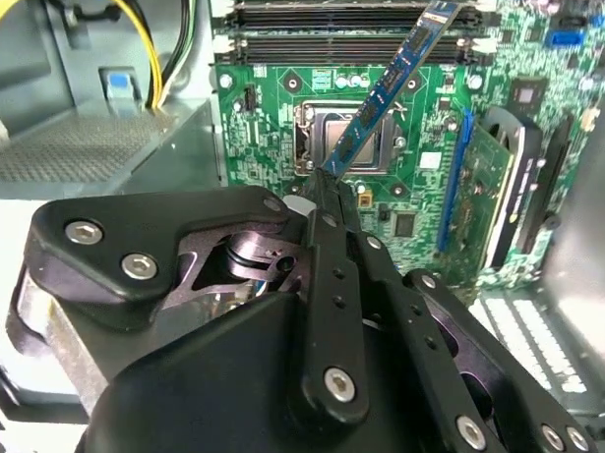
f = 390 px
Can you tell how far the ram at pixel (387, 86) is from the camera?
=> Roughly 17.4 centimeters
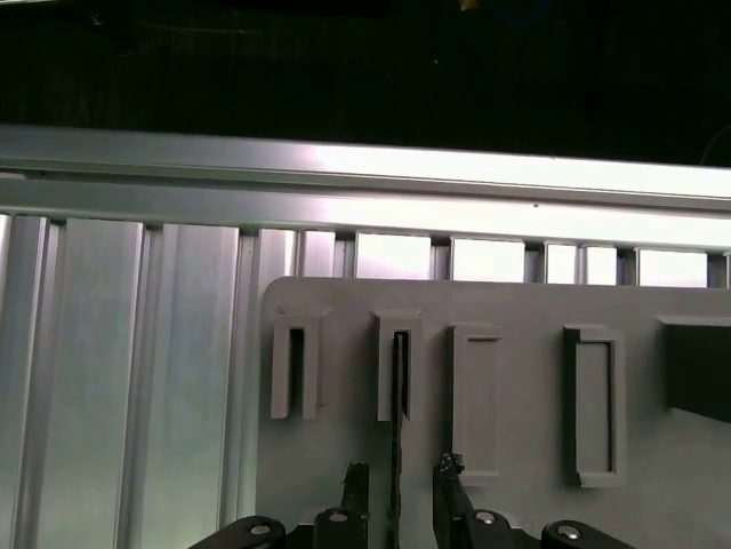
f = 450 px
Can you tell how far the spot at (31, 496) is from the camera?
=> Roughly 17.6 centimeters
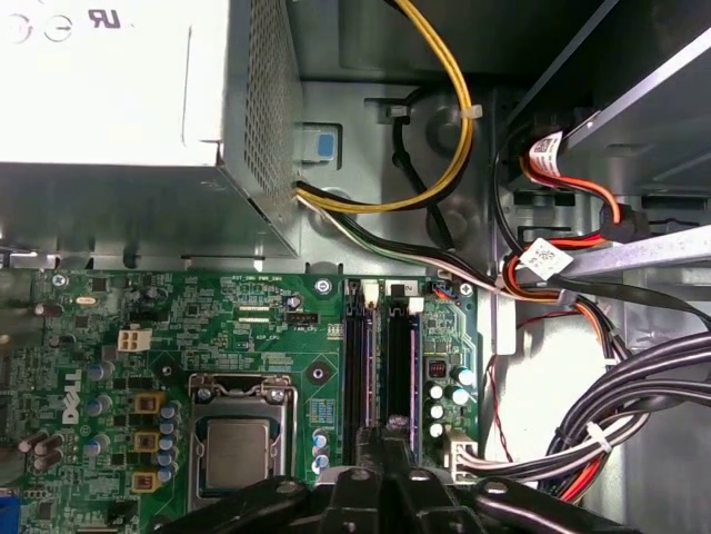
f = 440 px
Can you tell how far the ram at pixel (398, 363) is from the camera?
=> Roughly 21.3 centimeters
